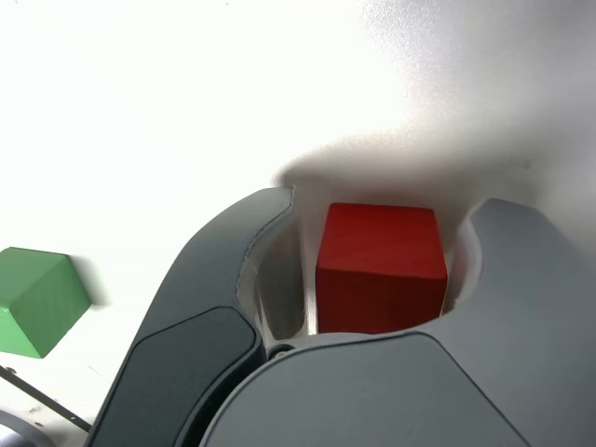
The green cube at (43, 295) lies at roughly 19 centimeters from the camera.
